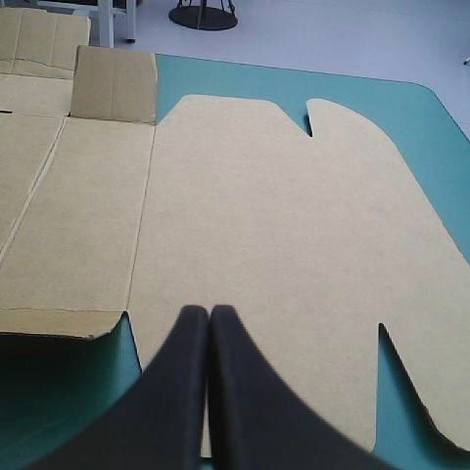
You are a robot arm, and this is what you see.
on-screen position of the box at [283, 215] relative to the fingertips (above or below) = above
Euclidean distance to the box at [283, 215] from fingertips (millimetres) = 307
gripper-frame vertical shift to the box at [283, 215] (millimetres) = 78 down
